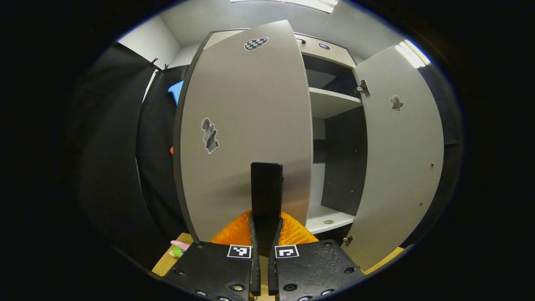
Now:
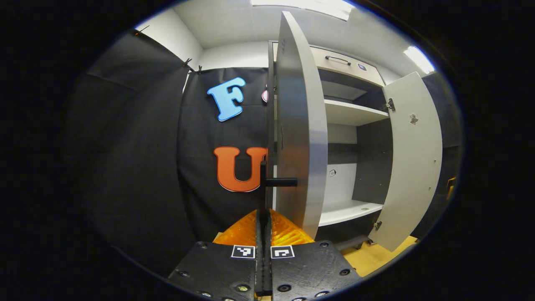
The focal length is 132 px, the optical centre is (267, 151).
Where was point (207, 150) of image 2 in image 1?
[164, 148]
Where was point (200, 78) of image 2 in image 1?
[165, 76]
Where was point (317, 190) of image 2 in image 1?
moved
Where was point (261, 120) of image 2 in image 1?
hidden
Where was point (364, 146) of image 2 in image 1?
[332, 143]
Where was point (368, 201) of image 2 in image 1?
[338, 209]
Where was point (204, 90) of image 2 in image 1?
[165, 88]
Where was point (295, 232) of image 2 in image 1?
on the gripper
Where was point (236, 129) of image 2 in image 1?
hidden
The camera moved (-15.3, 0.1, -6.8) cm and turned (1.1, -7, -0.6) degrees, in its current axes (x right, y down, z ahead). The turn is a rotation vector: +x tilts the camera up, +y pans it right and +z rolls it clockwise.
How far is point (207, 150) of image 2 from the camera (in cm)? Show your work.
In image 1: (164, 148)
Lens distortion: too large to triangulate
Depth by eye ≈ 71.8 cm
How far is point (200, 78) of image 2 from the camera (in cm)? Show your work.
In image 1: (165, 76)
Lens distortion: too large to triangulate
Depth by eye ≈ 73.8 cm
